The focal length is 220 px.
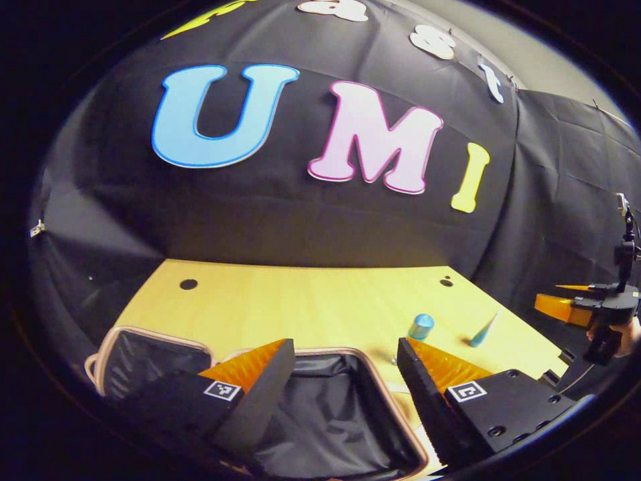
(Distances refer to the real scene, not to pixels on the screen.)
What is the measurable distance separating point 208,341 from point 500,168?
1.18 meters

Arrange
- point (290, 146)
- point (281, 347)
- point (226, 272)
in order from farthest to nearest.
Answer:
point (226, 272), point (290, 146), point (281, 347)

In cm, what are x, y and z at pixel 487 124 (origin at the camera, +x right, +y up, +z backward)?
(60.9, 52.3, -51.9)

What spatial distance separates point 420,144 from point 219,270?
69.4 centimetres

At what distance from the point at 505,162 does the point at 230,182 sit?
3.473 ft

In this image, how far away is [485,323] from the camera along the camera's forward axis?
46.4 centimetres

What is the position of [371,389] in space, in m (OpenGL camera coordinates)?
(0.064, -0.249, -0.239)

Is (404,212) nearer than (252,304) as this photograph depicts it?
No

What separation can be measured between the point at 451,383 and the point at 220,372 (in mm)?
116

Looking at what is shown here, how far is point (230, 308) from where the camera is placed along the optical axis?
1.460ft

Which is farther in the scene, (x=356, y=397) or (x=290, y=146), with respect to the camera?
(x=290, y=146)

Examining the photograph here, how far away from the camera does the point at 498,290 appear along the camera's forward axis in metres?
0.81

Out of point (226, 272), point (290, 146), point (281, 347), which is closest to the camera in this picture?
point (281, 347)

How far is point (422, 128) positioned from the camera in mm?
478

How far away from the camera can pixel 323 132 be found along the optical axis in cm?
43.9

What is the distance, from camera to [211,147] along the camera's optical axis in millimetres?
384

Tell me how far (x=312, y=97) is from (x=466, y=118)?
0.53 meters

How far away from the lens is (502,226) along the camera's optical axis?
79.2 cm

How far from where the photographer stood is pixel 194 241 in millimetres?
522

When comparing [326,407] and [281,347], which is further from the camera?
[326,407]

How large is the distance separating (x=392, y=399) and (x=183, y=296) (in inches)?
19.64

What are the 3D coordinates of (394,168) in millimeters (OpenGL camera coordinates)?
(190, 219, -524)

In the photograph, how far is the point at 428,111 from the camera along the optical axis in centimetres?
45.8
